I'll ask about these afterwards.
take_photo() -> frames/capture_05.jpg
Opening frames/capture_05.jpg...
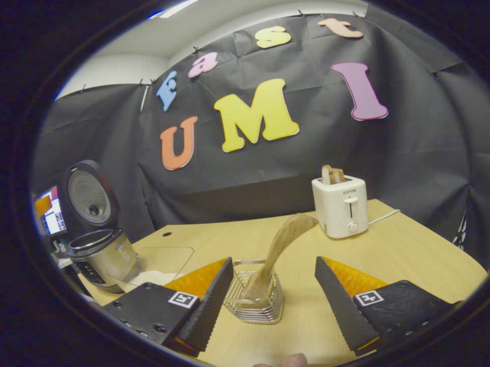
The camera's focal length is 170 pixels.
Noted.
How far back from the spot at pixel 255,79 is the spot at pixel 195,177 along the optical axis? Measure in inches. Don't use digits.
eight inches
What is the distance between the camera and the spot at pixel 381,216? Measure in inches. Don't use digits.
sixteen inches
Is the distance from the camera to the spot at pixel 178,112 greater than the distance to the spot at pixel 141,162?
no
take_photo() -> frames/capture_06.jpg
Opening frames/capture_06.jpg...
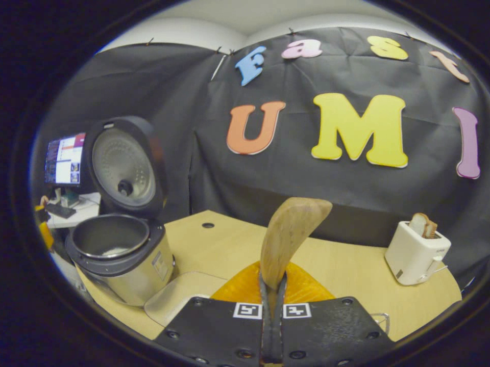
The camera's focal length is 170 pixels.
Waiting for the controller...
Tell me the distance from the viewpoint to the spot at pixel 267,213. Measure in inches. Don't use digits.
twenty-nine inches
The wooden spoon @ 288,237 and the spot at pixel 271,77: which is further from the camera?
the spot at pixel 271,77
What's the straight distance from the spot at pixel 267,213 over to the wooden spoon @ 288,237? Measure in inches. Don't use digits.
twenty-six inches
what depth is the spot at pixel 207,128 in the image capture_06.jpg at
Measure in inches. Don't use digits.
forty inches
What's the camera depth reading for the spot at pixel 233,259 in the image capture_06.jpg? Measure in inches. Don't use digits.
seventeen inches
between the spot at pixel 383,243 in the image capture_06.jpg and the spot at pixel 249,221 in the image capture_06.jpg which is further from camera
the spot at pixel 249,221 in the image capture_06.jpg
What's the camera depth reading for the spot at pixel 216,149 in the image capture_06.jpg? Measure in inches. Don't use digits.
thirty-seven inches
